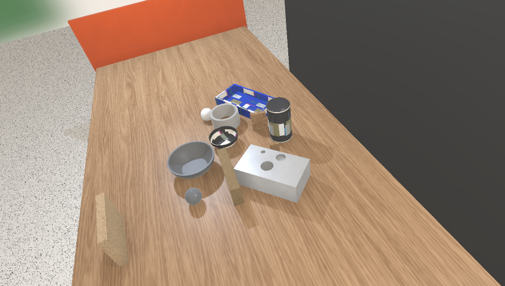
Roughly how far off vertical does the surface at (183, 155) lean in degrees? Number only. 37
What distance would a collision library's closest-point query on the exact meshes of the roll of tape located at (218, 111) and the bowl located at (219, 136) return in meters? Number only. 0.010
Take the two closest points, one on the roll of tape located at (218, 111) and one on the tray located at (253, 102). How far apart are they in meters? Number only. 0.012
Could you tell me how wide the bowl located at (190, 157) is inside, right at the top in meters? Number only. 0.124
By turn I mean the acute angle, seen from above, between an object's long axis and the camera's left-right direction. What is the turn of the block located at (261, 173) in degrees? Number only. 27
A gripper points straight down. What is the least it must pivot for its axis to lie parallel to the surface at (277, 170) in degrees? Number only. 90
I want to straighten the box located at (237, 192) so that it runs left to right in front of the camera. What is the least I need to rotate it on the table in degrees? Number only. 73
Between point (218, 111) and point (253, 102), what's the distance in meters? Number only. 0.132
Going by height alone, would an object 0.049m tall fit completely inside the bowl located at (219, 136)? No
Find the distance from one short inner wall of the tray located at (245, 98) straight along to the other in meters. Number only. 0.185
